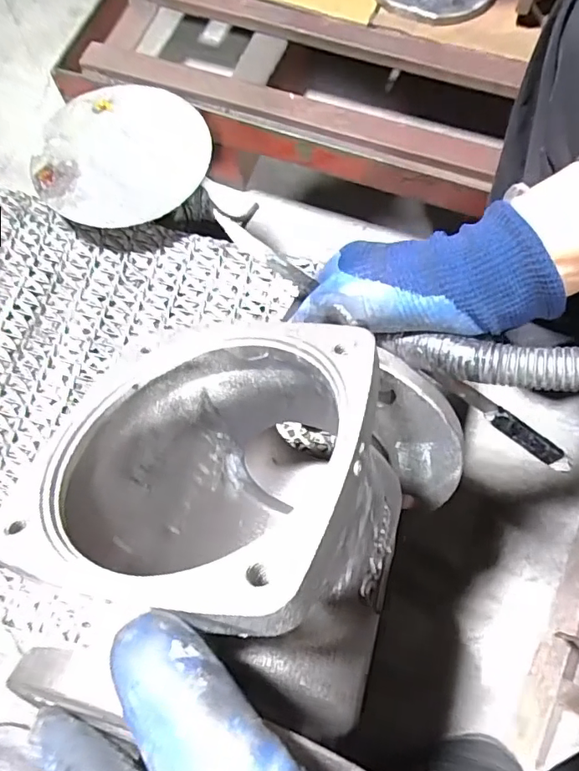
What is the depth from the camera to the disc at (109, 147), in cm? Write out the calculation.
Opposite edges: (32, 158), (211, 158)
True size parallel to the image plane ~ 17.0 cm
Size in the image = 211 - 32 = 179 px
Focal length ~ 520 px
Depth = focal length * true size / size in the image = 520 * 17.0 / 179 = 49.4 cm
